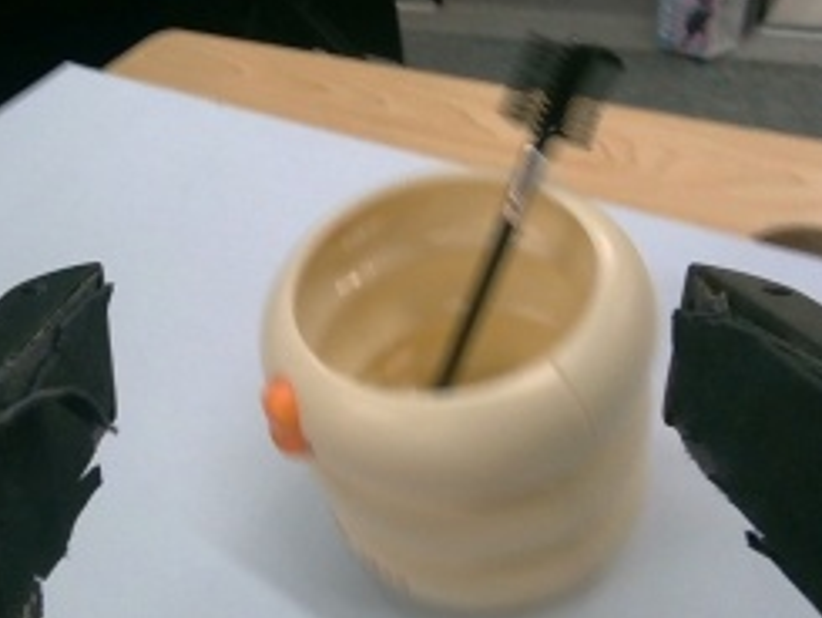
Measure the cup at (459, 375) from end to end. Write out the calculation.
True size: about 12.6 cm
Endpoints: (459, 176), (459, 609)
Size in pixels = 609 - 176 = 433 px
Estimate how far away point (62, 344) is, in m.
0.081
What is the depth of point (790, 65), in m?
1.369
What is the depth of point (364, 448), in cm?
16.7
